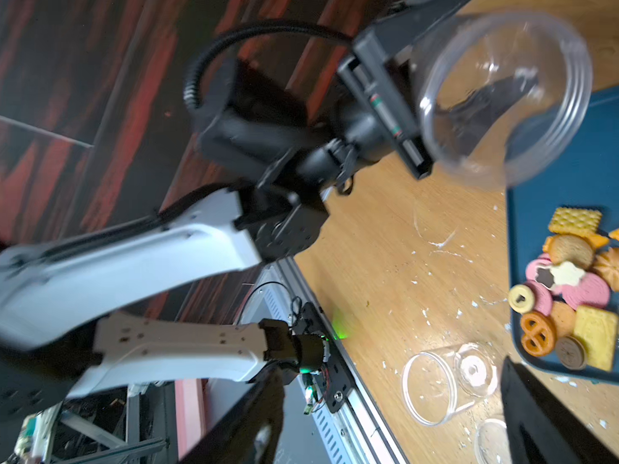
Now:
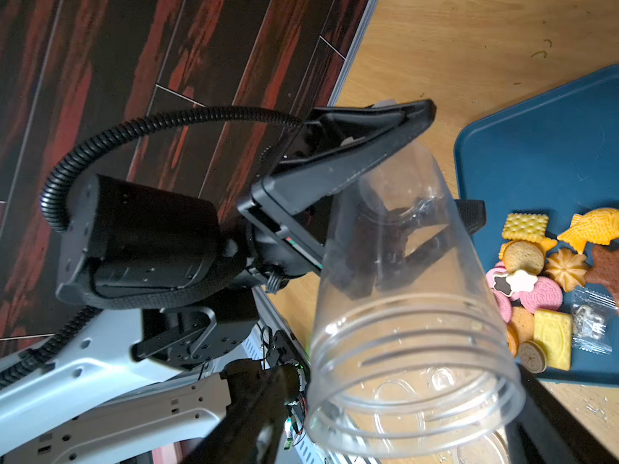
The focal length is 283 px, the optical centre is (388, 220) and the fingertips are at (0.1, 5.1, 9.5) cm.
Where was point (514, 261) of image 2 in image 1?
[561, 253]
